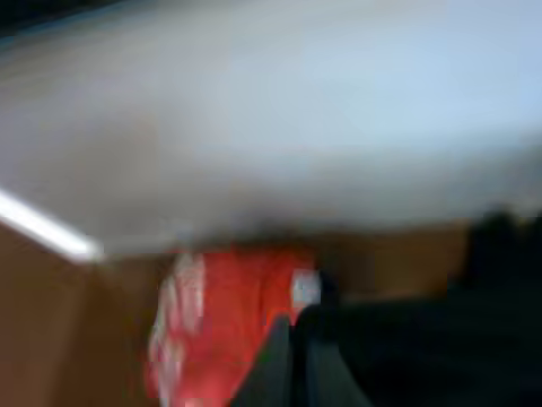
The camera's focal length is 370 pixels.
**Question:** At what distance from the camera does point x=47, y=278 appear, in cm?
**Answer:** 64.5 centimetres

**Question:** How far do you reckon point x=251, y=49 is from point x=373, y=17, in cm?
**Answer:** 10.8 centimetres

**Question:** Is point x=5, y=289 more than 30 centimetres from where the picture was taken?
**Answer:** yes

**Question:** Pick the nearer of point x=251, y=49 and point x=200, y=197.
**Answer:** point x=251, y=49

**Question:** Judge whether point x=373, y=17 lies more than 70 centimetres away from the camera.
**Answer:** no

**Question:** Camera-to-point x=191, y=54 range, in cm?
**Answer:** 34.0 centimetres

